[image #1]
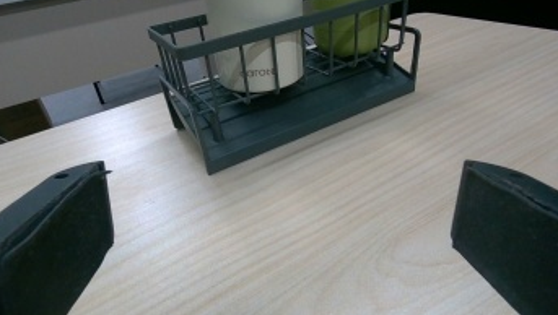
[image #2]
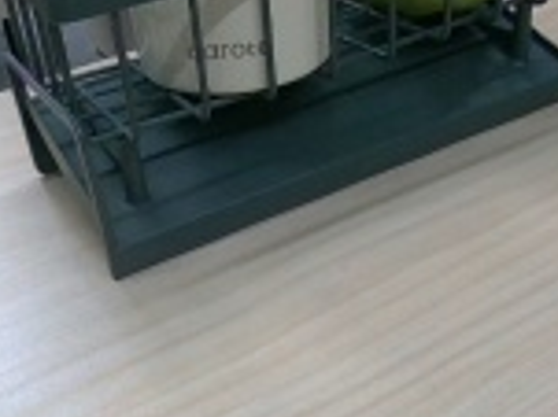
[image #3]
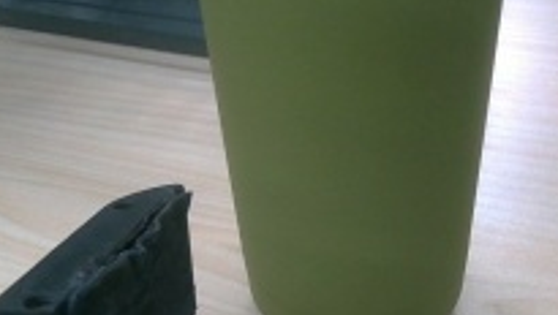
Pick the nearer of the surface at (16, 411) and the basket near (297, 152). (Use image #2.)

The surface at (16, 411) is closer to the camera.

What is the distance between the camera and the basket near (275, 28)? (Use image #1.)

Approximately 25.6 cm.

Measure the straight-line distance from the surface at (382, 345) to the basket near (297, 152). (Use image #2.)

About 9.8 cm apart.

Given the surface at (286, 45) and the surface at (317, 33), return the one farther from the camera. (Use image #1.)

It would be the surface at (317, 33).

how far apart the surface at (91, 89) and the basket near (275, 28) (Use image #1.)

approx 229.3 cm

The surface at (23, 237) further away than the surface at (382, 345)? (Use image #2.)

Yes

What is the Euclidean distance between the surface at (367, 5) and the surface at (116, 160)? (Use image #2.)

I get 14.7 cm.

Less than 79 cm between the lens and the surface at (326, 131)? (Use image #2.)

Yes

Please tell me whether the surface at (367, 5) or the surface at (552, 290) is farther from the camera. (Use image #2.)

The surface at (367, 5) is the farther one.

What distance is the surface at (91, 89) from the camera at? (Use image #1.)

Roughly 217.7 cm.

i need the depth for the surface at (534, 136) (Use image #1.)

Roughly 29.0 cm.

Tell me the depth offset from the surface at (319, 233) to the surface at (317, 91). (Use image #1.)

11.9 cm farther.

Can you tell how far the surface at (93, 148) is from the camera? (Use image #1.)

33.5 cm from the camera.

